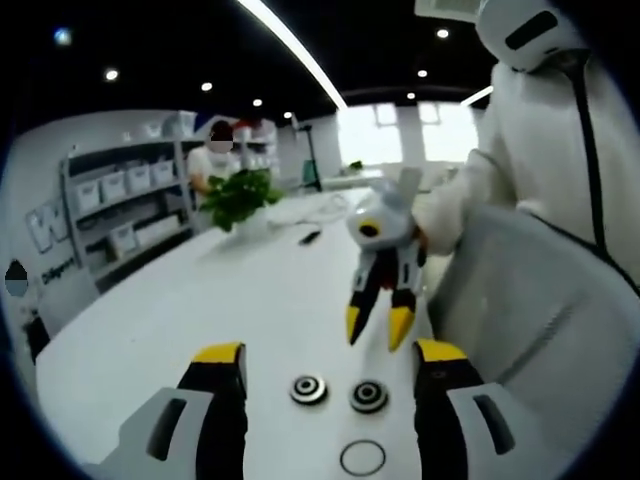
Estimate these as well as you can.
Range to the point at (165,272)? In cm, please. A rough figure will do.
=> 68 centimetres
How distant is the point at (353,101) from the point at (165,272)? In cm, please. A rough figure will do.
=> 534 centimetres
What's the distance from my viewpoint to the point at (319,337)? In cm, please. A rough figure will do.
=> 31 centimetres
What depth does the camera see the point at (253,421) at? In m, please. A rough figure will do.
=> 0.17 metres
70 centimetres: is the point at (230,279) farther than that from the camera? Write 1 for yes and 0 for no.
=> 0
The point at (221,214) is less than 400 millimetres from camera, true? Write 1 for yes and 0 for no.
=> 0
